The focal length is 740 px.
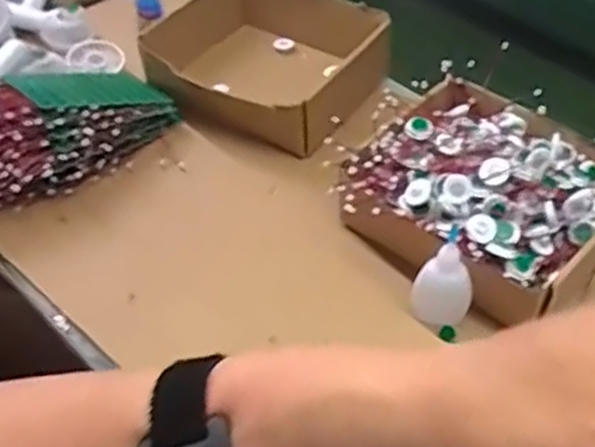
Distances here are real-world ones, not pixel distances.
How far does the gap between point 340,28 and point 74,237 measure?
35.0cm

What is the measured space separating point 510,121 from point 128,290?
365mm

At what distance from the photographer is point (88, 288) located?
2.064 ft

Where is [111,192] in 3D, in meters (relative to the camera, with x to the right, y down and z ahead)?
(-0.176, -0.029, 0.715)

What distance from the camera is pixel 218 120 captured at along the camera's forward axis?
2.430 feet

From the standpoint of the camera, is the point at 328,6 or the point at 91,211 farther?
the point at 328,6

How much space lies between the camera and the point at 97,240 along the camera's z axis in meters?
0.677

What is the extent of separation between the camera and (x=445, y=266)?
21.70 inches

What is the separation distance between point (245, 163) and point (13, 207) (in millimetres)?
217

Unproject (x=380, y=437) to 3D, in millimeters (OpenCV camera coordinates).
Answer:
(25, 64, 219)

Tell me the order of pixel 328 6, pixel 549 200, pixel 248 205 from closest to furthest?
pixel 549 200 < pixel 248 205 < pixel 328 6

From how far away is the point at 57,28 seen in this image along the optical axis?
0.849m

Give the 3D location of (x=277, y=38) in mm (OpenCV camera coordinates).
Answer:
(-22, -216, 869)

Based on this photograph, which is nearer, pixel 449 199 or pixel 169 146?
pixel 449 199

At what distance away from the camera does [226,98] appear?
734 millimetres

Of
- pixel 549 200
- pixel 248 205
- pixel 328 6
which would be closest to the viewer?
pixel 549 200

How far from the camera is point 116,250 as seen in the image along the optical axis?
0.661 meters

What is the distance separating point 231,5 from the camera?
33.12 inches

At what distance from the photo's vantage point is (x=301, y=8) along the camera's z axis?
815 mm

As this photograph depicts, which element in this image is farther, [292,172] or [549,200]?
[292,172]

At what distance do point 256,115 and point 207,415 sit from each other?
19.89 inches

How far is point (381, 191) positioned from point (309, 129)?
0.136m

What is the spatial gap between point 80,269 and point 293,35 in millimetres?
360
